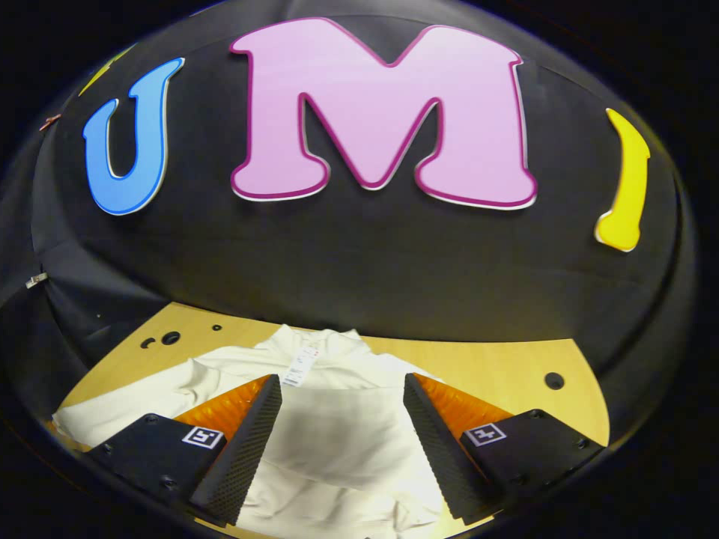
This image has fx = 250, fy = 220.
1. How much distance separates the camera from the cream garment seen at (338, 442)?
0.245 meters
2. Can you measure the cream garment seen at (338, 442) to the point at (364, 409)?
0.071 meters
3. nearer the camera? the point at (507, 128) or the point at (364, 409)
the point at (507, 128)
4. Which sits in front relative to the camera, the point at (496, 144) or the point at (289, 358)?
the point at (496, 144)
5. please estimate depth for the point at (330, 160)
0.230 meters
